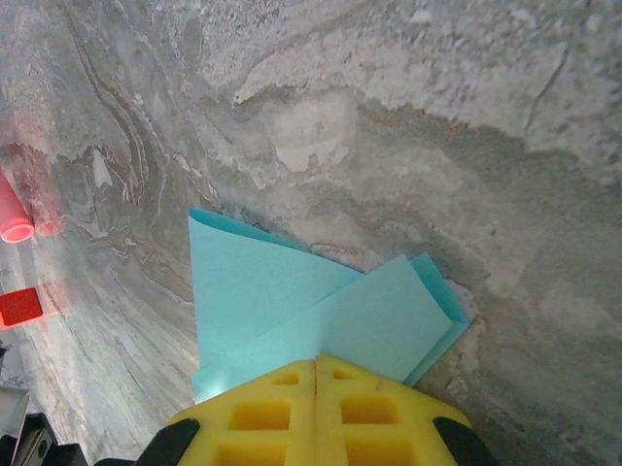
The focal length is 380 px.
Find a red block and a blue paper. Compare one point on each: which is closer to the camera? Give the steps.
Red block: pixel (20, 306), depth ≈ 35.5 cm
Blue paper: pixel (383, 322), depth ≈ 7.8 cm
Depths: 7.8 < 35.5
Closer to the camera: blue paper
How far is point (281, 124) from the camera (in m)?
0.087
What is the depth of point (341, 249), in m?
0.082
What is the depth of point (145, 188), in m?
0.144
